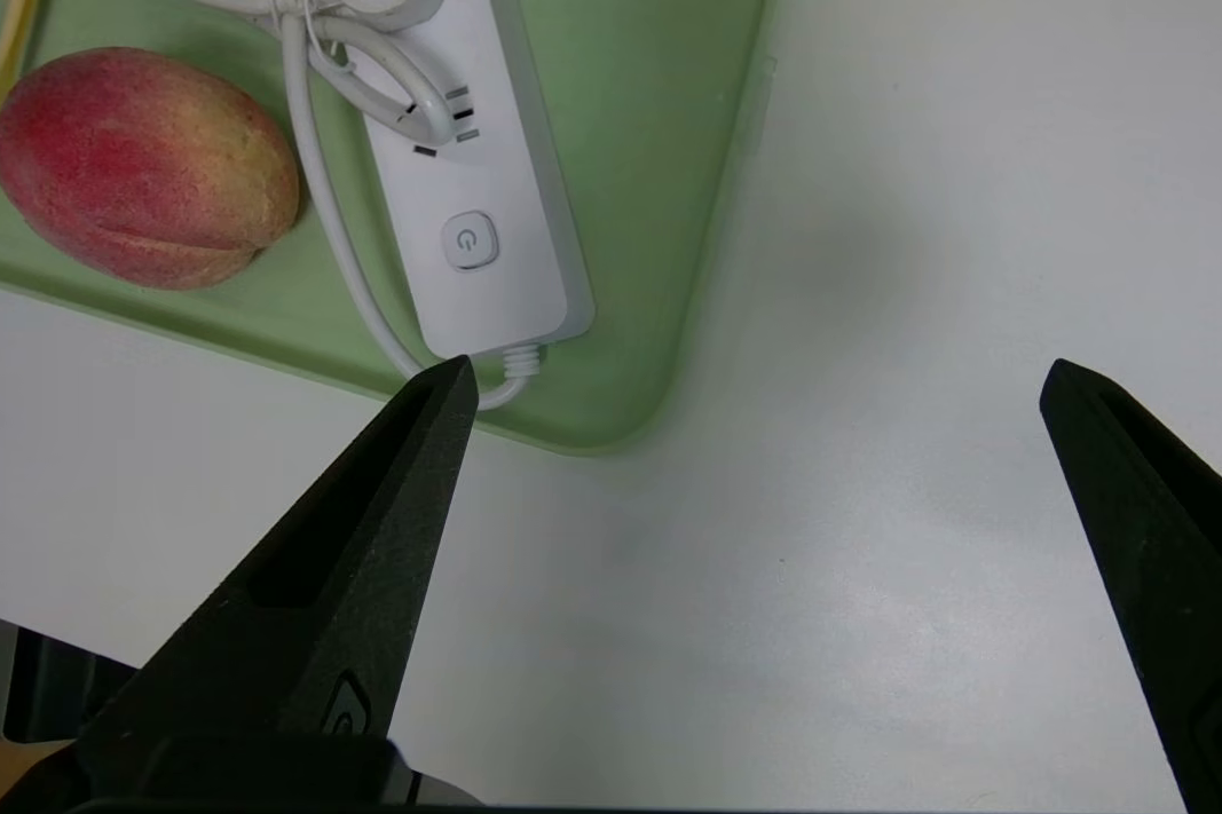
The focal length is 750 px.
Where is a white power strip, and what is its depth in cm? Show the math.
Pixel: (474, 190)
Edges: (386, 199), (556, 156)
Size in pixels = sqrt((556 - 386)**2 + (199 - 156)**2) = 175 px
True size ~ 5.4 cm
Depth = focal length * true size / size in pixels = 750 * 5.4 / 175 = 23.1 cm
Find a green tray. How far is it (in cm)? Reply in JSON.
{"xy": [643, 61], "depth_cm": 24.0}
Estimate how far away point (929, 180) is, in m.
0.232
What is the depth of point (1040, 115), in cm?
22.5
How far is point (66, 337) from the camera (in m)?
0.290
